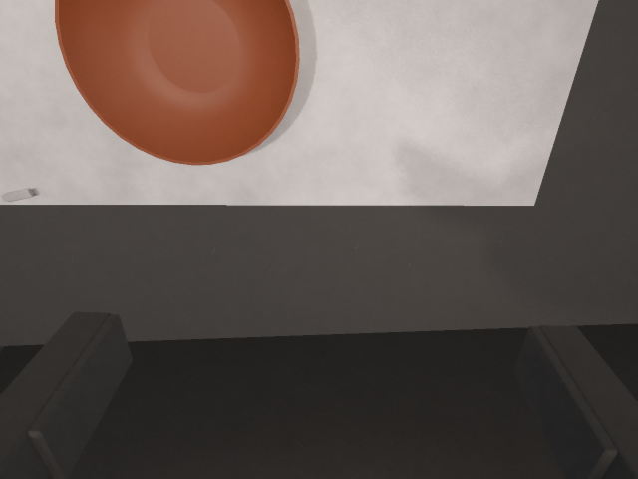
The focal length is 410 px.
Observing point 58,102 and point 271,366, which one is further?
point 271,366

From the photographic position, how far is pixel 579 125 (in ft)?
1.329

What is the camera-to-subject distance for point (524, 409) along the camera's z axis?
609 millimetres

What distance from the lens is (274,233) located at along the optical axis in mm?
468

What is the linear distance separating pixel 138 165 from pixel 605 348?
78.2 cm

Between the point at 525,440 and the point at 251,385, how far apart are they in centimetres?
41.3

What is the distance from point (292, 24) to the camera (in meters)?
0.314

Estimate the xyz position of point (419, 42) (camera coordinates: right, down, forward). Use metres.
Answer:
(0.090, -0.176, 0.364)

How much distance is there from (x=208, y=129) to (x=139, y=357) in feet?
1.692

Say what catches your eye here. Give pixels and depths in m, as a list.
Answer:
- plug (20, 195): 0.434 m
- bowl (183, 71): 0.372 m

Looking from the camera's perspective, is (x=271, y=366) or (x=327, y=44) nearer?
(x=327, y=44)

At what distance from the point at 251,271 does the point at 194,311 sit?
0.102m

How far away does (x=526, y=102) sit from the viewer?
39.2 centimetres

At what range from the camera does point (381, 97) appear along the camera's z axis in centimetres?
38.9

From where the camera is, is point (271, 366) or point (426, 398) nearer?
point (426, 398)

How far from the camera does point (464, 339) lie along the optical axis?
73.3 cm

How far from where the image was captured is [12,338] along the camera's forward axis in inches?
21.76

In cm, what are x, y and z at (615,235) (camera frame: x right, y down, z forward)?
(34.4, -0.5, 47.2)
